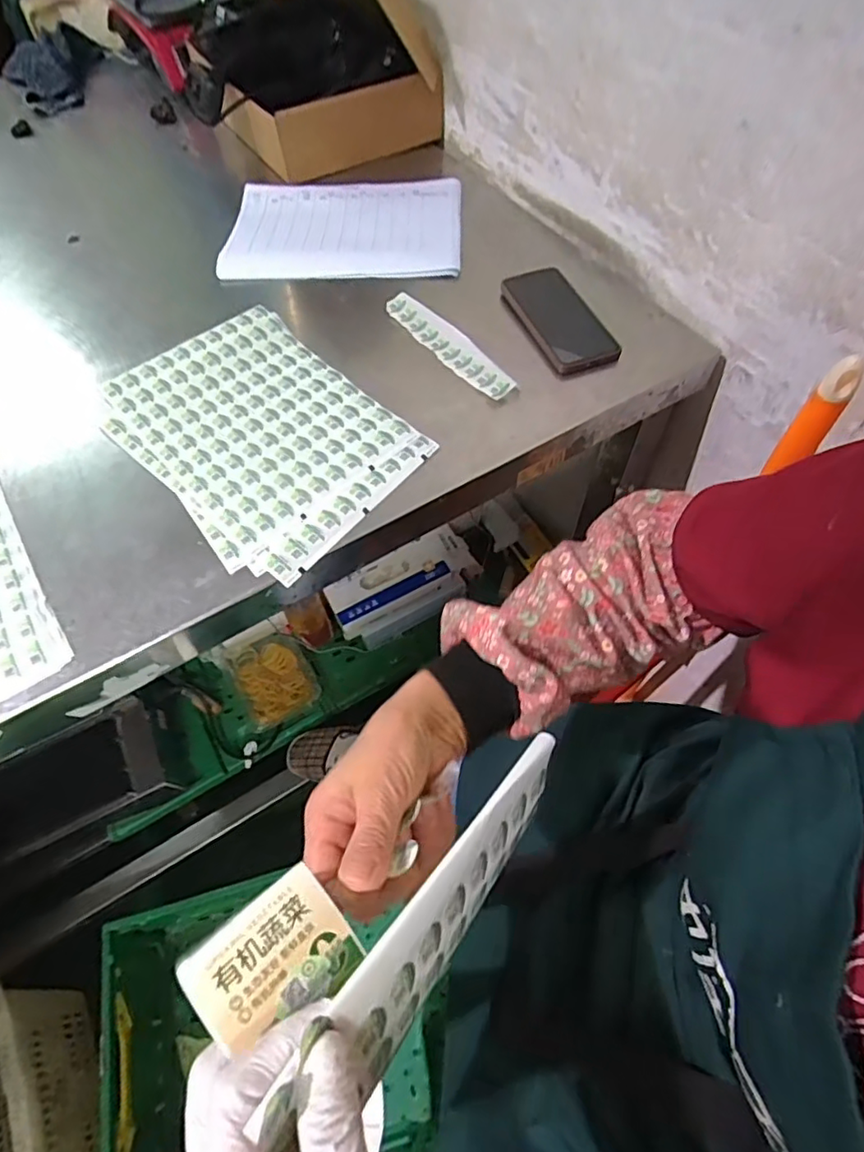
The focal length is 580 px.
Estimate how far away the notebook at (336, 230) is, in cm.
76.1
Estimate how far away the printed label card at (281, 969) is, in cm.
23.2
